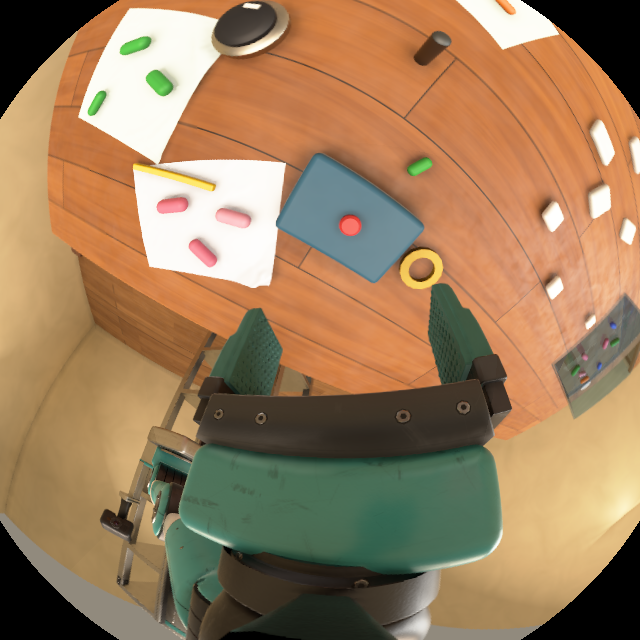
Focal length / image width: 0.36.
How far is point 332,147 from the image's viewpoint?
0.716ft

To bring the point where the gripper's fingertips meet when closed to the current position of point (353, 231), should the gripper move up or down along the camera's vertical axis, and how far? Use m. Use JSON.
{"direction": "up", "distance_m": 0.104}

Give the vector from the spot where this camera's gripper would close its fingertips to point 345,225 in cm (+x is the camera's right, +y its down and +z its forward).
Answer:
(1.3, -10.9, 11.5)

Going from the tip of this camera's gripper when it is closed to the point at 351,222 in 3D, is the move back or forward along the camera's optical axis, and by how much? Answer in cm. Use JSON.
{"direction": "forward", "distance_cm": 11.2}

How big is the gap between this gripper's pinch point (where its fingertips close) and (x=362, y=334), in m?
0.298

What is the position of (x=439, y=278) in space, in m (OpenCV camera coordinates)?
(0.188, -0.065, 0.321)

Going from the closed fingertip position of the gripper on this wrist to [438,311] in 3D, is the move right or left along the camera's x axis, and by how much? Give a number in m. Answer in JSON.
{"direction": "right", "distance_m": 0.040}

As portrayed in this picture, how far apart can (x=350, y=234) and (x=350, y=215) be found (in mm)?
23

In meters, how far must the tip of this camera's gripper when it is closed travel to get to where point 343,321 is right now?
0.275

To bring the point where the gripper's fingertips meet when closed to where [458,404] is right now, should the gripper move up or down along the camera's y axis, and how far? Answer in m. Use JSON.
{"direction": "down", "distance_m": 0.023}

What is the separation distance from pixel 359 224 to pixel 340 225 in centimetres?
2.2

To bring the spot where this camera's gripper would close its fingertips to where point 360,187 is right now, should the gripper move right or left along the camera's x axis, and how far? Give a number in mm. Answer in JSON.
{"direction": "right", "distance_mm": 29}

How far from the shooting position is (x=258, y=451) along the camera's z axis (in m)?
0.060

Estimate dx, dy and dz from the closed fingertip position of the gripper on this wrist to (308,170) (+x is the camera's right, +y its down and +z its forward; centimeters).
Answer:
(-2.9, -16.5, 8.3)

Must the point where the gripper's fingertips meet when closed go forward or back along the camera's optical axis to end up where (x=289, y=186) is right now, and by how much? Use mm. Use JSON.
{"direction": "forward", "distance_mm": 127}

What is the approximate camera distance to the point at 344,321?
1.325 ft

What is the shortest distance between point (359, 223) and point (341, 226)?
21 millimetres

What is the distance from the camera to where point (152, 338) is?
5.757 ft

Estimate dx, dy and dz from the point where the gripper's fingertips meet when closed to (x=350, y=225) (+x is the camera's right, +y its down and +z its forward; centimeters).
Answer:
(1.9, -10.9, 11.4)

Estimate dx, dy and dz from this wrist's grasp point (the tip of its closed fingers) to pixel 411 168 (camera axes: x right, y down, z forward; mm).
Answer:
(92, -179, 81)
